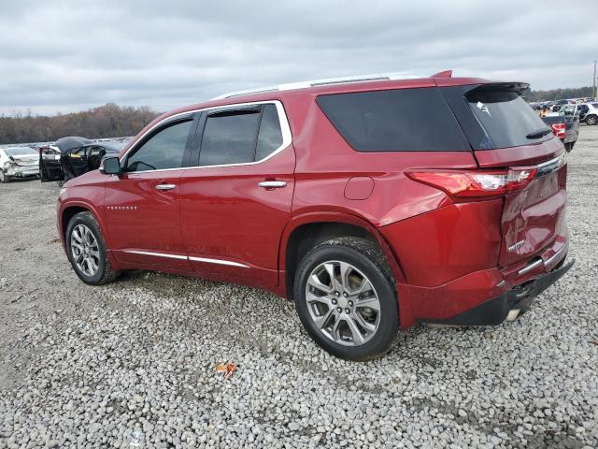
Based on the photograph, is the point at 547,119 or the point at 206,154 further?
the point at 547,119

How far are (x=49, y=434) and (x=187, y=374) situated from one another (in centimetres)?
83

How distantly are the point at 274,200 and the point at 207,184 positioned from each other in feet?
2.25

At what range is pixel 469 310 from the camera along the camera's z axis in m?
2.64

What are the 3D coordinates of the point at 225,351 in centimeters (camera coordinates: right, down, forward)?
(-52, 91, 336)

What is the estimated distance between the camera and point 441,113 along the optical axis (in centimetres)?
269

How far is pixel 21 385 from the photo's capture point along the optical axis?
10.0 ft

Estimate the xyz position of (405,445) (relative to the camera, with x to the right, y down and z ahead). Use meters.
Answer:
(0.52, 1.09, 2.32)

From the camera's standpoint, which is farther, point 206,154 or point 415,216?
point 206,154

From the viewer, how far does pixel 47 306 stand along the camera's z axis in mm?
4445

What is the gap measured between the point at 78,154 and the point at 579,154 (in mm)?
15987

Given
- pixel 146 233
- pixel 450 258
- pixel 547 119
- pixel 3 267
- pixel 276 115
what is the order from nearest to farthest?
pixel 450 258
pixel 276 115
pixel 146 233
pixel 3 267
pixel 547 119

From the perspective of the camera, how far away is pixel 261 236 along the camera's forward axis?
337cm

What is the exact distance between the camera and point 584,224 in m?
6.30

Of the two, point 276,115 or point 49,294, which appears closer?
point 276,115

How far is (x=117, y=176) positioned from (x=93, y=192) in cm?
43

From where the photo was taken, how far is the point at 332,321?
10.3 feet

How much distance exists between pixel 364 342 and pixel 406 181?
1068 millimetres

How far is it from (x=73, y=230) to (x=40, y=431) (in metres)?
2.79

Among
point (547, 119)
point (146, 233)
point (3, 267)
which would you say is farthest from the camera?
point (547, 119)

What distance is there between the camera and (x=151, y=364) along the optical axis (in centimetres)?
323

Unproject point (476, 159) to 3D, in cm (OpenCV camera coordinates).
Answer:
(95, -35, 251)

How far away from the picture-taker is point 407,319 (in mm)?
2822
